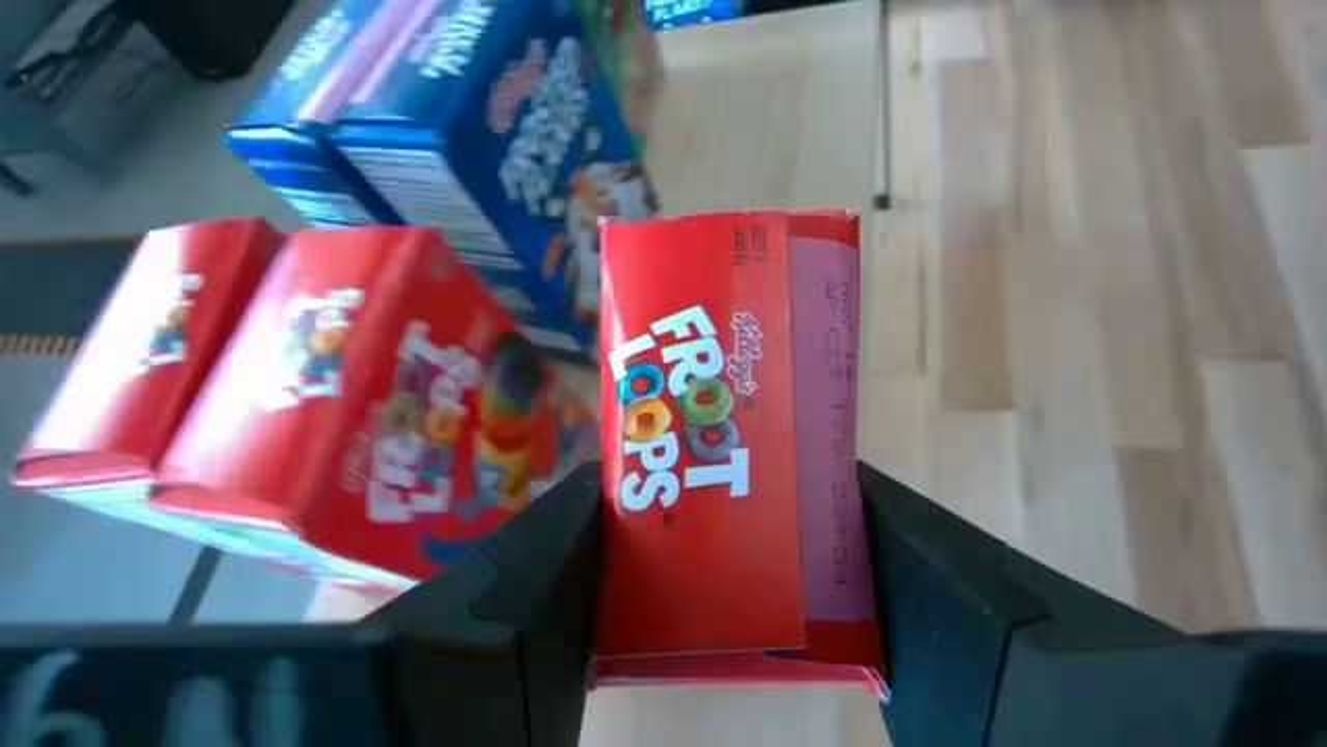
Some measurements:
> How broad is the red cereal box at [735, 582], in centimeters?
3.4
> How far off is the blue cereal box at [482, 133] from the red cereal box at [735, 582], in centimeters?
14.5
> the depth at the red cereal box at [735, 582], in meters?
0.084
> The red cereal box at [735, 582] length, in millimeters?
64
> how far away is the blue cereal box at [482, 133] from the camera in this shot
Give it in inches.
7.1
